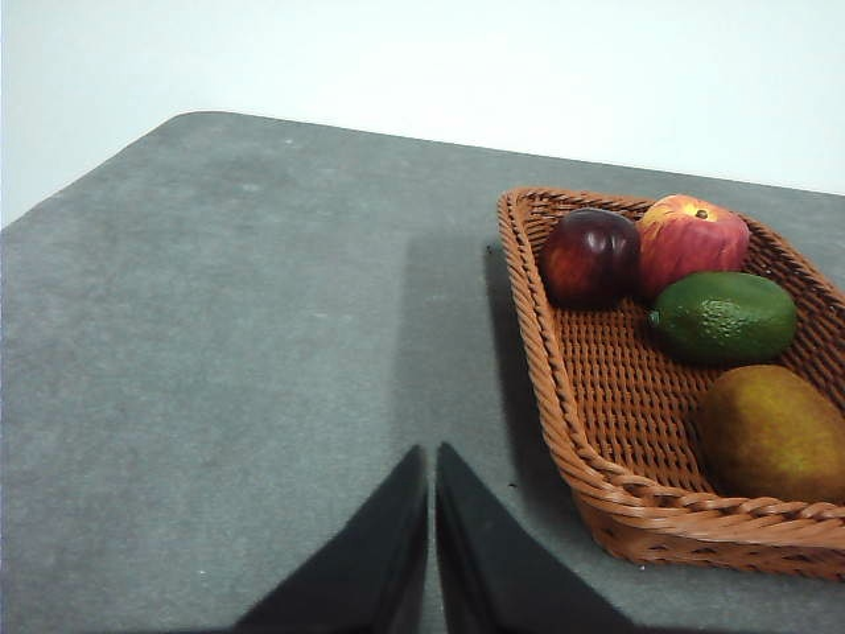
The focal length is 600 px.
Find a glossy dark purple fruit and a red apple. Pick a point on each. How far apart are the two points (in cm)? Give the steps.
Glossy dark purple fruit: at (590, 258), depth ≈ 36.6 cm
Red apple: at (692, 241), depth ≈ 36.9 cm
Offset across the image ≈ 6.3 cm
Depth offset = 36.9 - 36.6 = 0.3 cm
Distance = sqrt(offset across the image^2 + depth offset^2) = sqrt(6.3^2 + 0.3^2) = 6.3 cm
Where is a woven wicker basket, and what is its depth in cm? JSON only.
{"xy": [621, 436], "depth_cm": 29.7}
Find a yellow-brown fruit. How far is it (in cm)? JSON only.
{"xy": [771, 433], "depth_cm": 25.1}
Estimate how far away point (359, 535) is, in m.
0.09
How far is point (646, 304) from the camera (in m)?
0.41
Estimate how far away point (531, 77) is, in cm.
67.6
